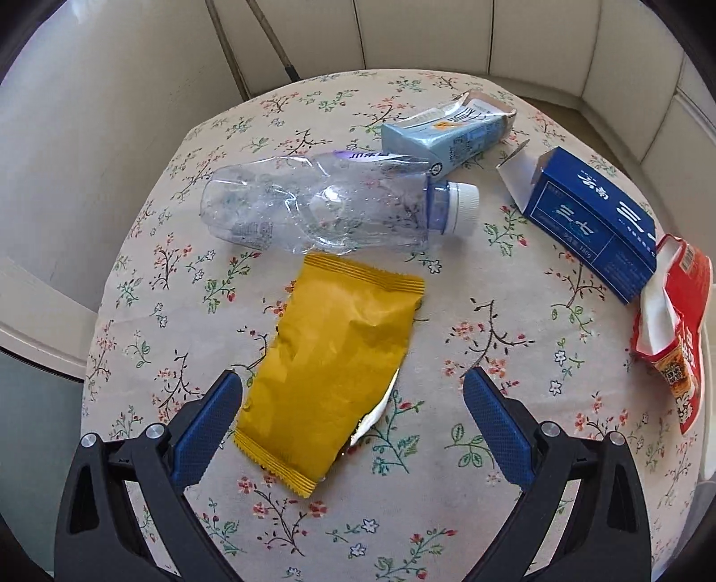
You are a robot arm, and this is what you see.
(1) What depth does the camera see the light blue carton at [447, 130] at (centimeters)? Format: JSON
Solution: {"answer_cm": 15.8}
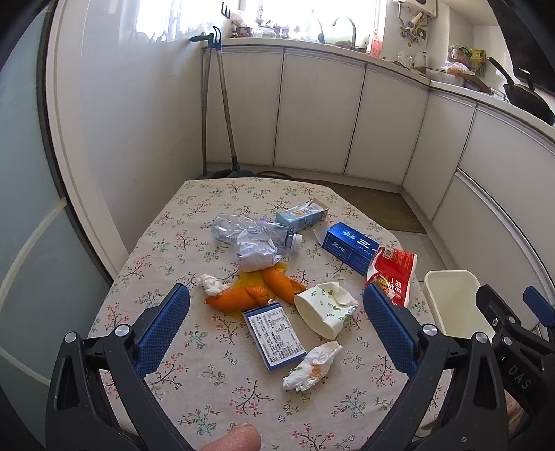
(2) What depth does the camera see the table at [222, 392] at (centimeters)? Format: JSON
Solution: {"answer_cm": 21.1}
